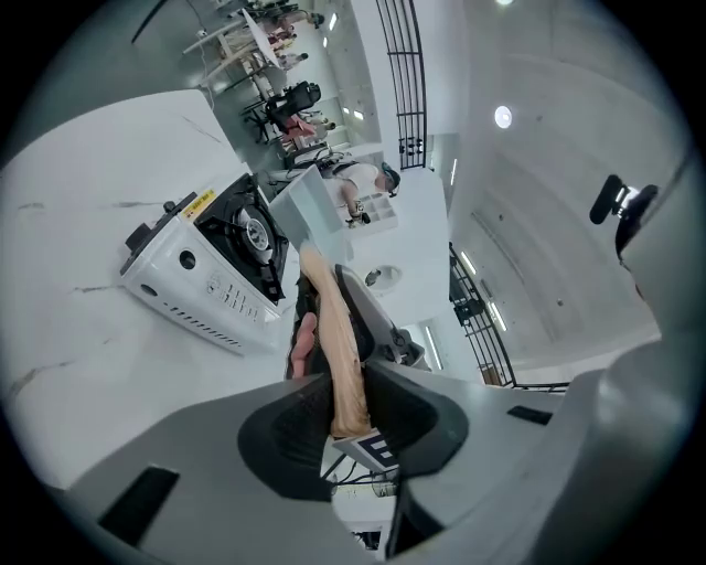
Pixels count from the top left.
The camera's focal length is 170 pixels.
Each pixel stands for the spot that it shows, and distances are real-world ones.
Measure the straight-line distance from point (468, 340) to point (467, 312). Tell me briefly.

About 0.74 m apart.

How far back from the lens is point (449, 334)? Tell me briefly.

Around 3.54 m.

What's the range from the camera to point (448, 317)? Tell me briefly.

Roughly 3.60 m.

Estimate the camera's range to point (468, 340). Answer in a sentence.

Point (468, 340) sits about 3.16 m away.

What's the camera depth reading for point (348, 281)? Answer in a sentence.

It's 0.15 m away.

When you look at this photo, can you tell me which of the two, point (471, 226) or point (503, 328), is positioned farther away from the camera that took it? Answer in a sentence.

Point (471, 226) is further away.

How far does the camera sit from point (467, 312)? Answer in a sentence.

Its depth is about 3.60 m.

